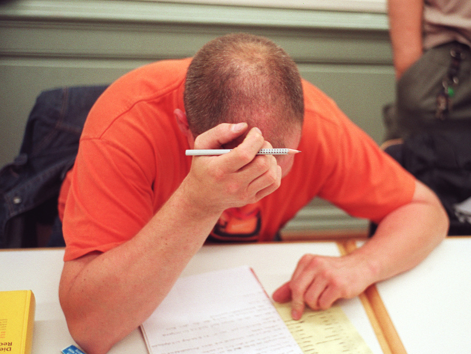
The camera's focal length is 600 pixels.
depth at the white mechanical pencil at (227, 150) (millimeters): 825
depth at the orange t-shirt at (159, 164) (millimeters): 1020
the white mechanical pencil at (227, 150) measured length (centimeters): 15.7
